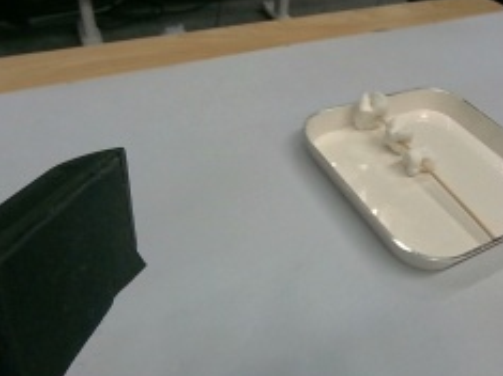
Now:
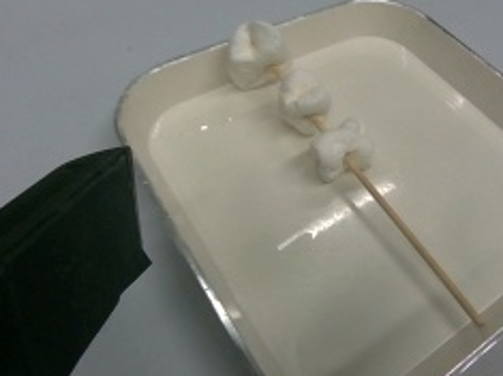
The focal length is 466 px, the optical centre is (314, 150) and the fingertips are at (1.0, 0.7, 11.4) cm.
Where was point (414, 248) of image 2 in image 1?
[461, 208]
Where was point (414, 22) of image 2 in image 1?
[458, 103]
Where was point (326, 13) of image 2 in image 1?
[406, 94]
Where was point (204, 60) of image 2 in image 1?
[342, 111]
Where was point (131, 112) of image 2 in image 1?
[310, 130]
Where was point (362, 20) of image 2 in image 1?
[426, 100]
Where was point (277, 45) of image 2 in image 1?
[384, 105]
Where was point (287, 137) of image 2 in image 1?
[387, 154]
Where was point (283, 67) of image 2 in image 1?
[385, 118]
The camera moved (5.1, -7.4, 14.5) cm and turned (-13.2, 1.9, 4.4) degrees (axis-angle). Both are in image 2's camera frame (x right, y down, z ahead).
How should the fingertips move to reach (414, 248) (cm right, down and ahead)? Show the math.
Same point in image 1: (461, 208)
Lens distortion: small
Corrected for the turn = (461, 208) rotated by (13.2, -1.9, -4.4) degrees = (444, 89)
Parallax in y = 89 - 248 = -159 px
Pixels from centre = 89 - 150 = -61 px
Depth = (focal length * move down - pixels from centre * move ahead) / parallax = (466 * (-7.4) - (-61) * 14.5) / (-159) = (-3448.4 - (-884.5)) / (-159) = -2563.9 / (-159) = 16.1 cm
Right of the camera = (x - centre x) * depth / focal length = (414 - 314) * 16.1 / 466 = 3.5 cm
Down from the camera = (y - centre y) * depth / focal length = (248 - 150) * 16.1 / 466 = 3.4 cm
Offset = (right, down, depth) - fingertips = (3.5, 3.4, 16.1) - (1.0, 0.7, 11.4) = (2.5, 2.7, 4.7) cm
Between the fingers? no
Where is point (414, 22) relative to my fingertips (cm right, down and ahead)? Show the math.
Same point in image 1: (458, 103)
Lens distortion: small
Corrected for the turn = (458, 103) rotated by (13.2, -1.9, -4.4) degrees = (440, -20)
Parallax in y = -20 - 22 = -42 px
Pixels from centre = -20 - 150 = -170 px
Depth = (focal length * move down - pixels from centre * move ahead) / parallax = (466 * (-7.4) - (-170) * 14.5) / (-42) = (-3448.4 - (-2465)) / (-42) = -983.4 / (-42) = 23.4 cm
Right of the camera = (x - centre x) * depth / focal length = (414 - 314) * 23.4 / 466 = 5.0 cm
Down from the camera = (y - centre y) * depth / focal length = (22 - 150) * 23.4 / 466 = -6.4 cm
Offset = (right, down, depth) - fingertips = (5.0, -6.4, 23.4) - (1.0, 0.7, 11.4) = (4.0, -7.1, 12.0) cm
Between the fingers? no
